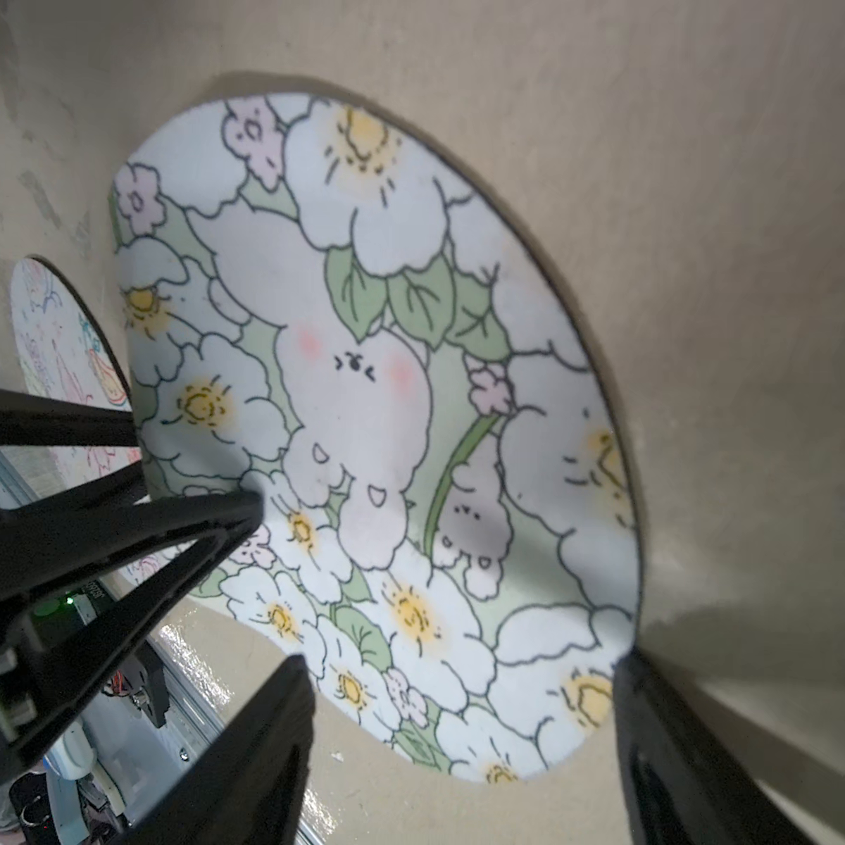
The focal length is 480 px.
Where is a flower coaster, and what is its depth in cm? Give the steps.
Position in the image: (360, 367)
Edges: (228, 100), (523, 777)
Span in the image = sqrt((523 - 228)^2 + (777 - 100)^2) = 738 px
True span: about 17.4 cm
Distance = focal length * true span / span in the image = 480 * 17.4 / 738 = 11.3 cm
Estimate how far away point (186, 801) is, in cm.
6.2
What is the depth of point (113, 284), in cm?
18.8
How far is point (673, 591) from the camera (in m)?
0.086
